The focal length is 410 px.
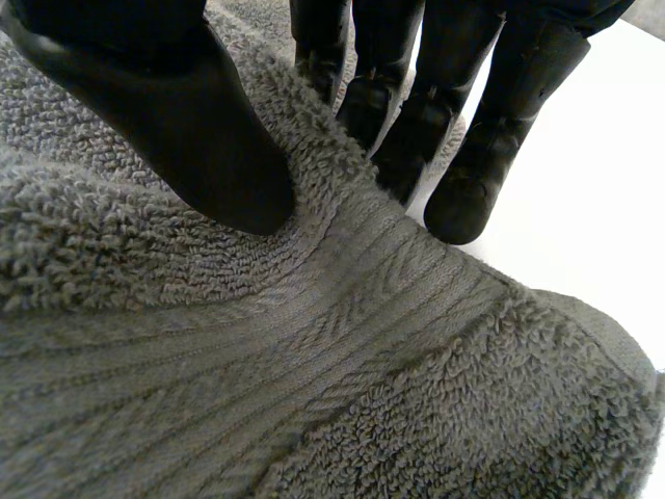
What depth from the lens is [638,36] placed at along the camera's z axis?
1.459ft

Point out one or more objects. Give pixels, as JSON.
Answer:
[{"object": "ribbed band", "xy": [343, 311]}]

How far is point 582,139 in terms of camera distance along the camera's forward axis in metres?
0.278

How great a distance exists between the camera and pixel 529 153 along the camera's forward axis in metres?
0.261

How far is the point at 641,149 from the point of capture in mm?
285

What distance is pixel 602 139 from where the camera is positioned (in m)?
0.283
